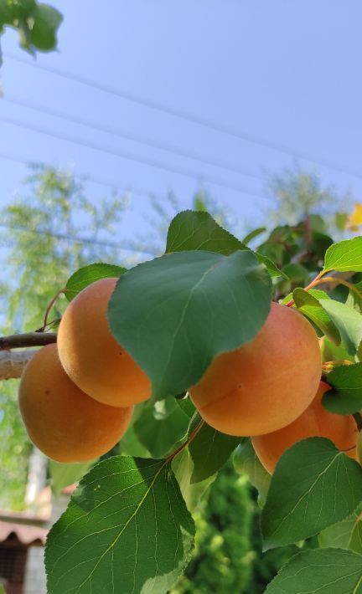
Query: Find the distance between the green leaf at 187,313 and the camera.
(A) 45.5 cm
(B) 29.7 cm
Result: (B)
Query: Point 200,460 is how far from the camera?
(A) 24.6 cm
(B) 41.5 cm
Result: (B)
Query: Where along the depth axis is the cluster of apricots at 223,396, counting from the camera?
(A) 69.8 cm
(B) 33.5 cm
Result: (B)
